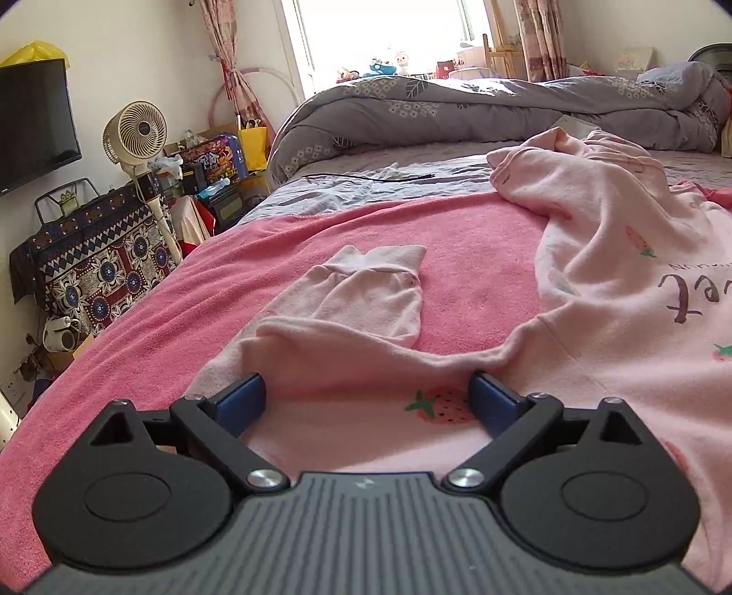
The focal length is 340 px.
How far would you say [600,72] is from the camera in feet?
5.10

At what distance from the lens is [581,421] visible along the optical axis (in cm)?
7.9

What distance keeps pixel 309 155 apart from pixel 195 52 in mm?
1939

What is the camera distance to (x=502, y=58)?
178.6cm

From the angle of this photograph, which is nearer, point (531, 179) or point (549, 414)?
point (549, 414)

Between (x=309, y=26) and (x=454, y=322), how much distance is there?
3.27 meters

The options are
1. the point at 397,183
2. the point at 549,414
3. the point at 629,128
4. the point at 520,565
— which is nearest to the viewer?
the point at 520,565

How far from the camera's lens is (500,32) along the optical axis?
5.568ft

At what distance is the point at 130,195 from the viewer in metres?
1.06

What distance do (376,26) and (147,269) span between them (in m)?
2.71

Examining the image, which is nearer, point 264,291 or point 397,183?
point 264,291

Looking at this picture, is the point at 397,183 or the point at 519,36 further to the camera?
the point at 519,36

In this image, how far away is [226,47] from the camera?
5.672 ft

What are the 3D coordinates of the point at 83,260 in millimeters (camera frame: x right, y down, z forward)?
(-966, -130, 854)

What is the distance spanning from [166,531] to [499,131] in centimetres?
99.9

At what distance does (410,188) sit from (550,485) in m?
0.50

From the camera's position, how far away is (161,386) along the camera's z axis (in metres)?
0.17

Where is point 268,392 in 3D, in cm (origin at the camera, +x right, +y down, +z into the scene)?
(-4.4, 4.1, 14.3)

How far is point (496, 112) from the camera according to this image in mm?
794

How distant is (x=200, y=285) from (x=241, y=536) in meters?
0.27

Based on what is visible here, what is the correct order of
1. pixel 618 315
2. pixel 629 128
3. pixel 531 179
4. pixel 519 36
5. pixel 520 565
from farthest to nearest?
pixel 519 36 → pixel 629 128 → pixel 531 179 → pixel 618 315 → pixel 520 565

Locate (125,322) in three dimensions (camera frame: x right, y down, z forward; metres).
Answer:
(-0.197, 0.020, 0.226)

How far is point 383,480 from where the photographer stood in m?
0.06
